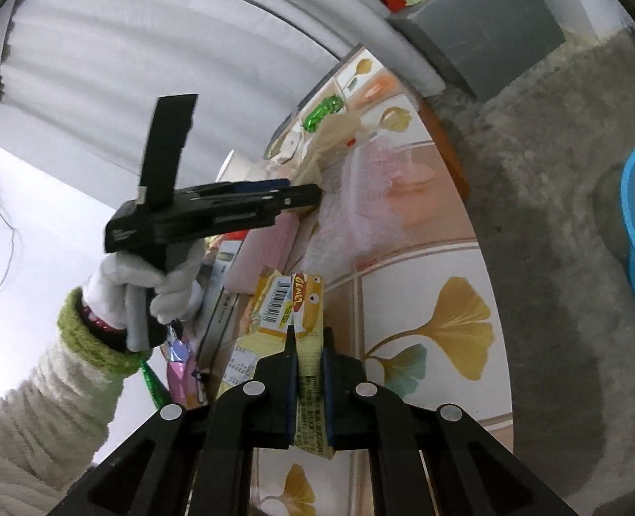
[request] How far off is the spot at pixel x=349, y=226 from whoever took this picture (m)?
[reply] 0.203
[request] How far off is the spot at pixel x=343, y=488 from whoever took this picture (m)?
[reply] 0.103
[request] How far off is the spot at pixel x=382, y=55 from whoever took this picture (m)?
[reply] 0.803
